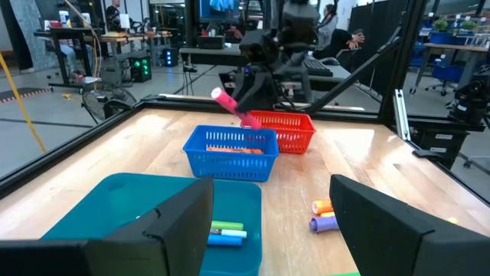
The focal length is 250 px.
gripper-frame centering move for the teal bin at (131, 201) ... left: 15.4 centimetres, down: 12.0 centimetres
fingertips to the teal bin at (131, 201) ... 25.6 centimetres
